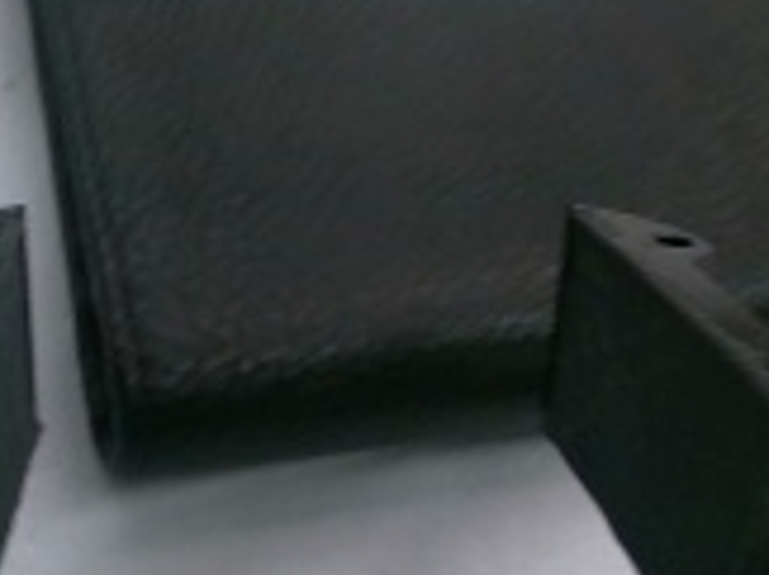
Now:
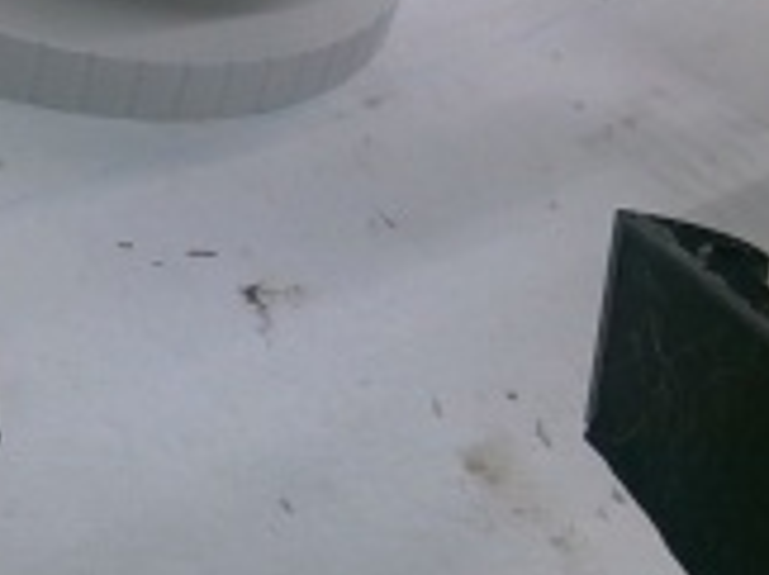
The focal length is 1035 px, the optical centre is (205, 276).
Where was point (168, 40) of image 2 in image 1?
out of view
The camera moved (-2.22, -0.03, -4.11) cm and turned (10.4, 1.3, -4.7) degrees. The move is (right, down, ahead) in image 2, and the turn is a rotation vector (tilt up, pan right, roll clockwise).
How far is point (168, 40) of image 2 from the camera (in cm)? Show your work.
Match in image 1: out of view, so can't triangulate
Estimated depth ≈ 22.3 cm
